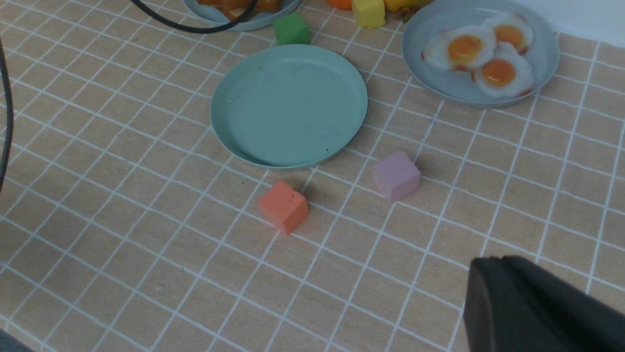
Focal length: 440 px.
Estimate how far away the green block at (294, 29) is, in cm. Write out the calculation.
Actual size ≈ 4.4 cm
Opposite edges: (275, 33), (308, 27)
Size in the image = √((308 - 275)² + (33 - 27)²) = 34 px
Distance from the camera = focal length × actual size / size in the image = 440 × 4.4 / 34 = 56.9 cm
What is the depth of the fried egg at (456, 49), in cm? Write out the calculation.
Actual size ≈ 9.0 cm
Opposite edges: (421, 56), (496, 42)
Size in the image = √((496 - 421)² + (56 - 42)²) = 76 px
Distance from the camera = focal length × actual size / size in the image = 440 × 9.0 / 76 = 52.1 cm
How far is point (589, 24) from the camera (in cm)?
55.6
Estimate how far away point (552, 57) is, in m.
0.536
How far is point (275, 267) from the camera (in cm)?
44.2
